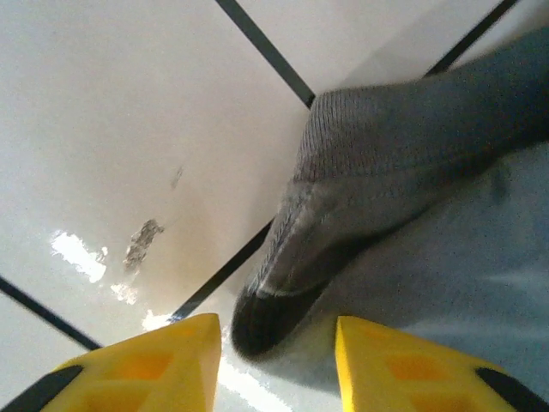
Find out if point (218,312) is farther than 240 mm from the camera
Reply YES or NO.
NO.
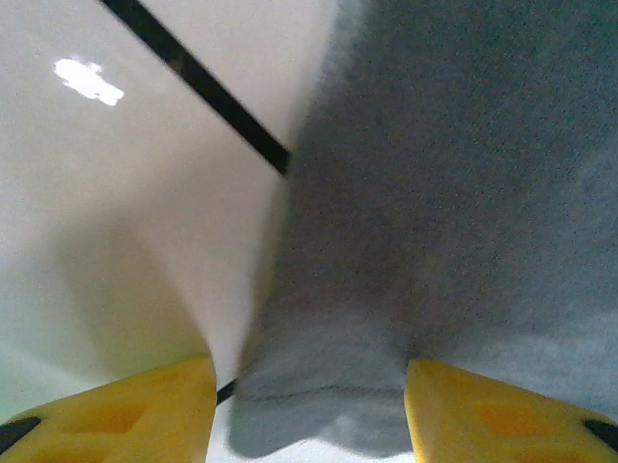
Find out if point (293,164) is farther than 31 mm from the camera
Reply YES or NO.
YES.
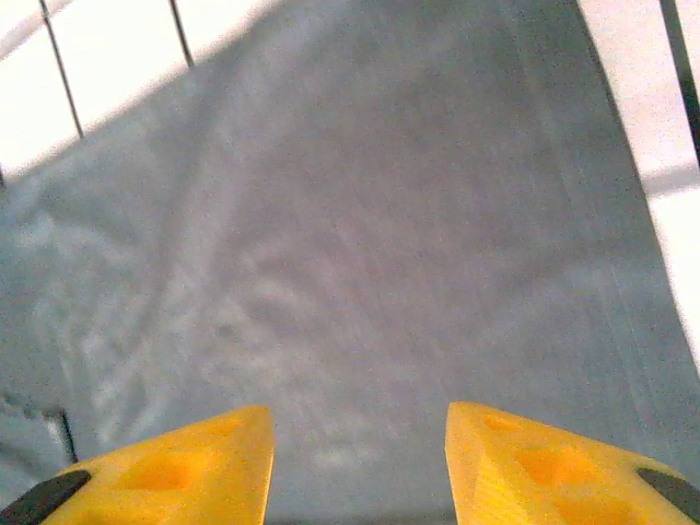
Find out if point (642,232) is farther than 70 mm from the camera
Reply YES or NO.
YES.
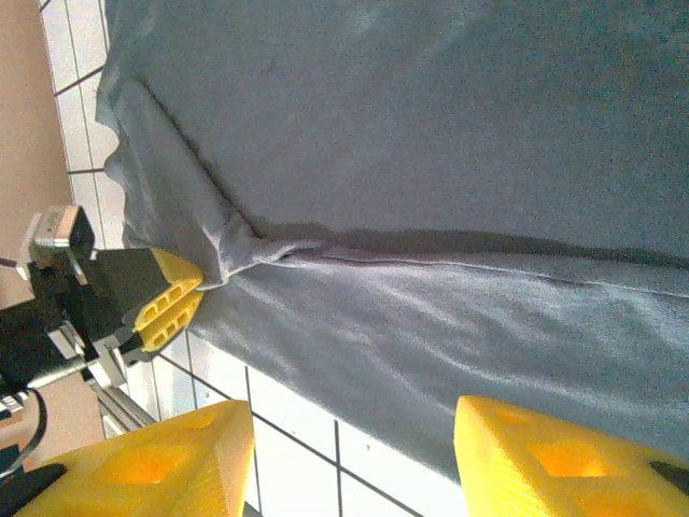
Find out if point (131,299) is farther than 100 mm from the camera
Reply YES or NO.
YES.
